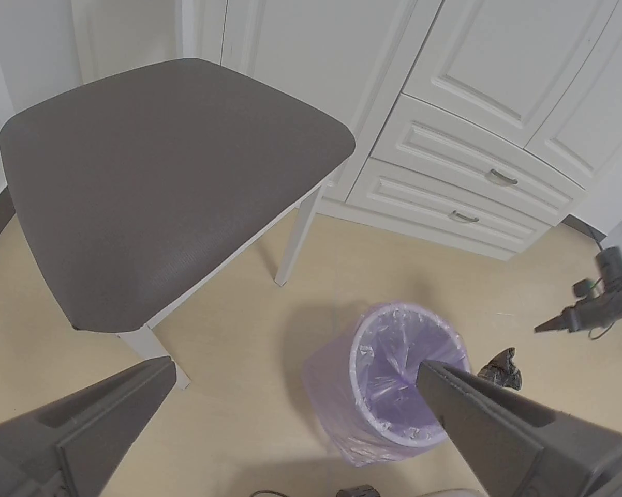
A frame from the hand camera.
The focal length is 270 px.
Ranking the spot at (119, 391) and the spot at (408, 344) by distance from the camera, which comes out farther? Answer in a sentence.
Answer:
Between the spot at (119, 391) and the spot at (408, 344), the greater distance from the camera belongs to the spot at (408, 344).
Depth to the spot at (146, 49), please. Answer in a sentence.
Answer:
From the viewpoint of this photo, the spot at (146, 49) is 43.4 cm away.
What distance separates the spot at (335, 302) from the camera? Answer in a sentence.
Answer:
The spot at (335, 302) lies at roughly 70.1 cm from the camera.
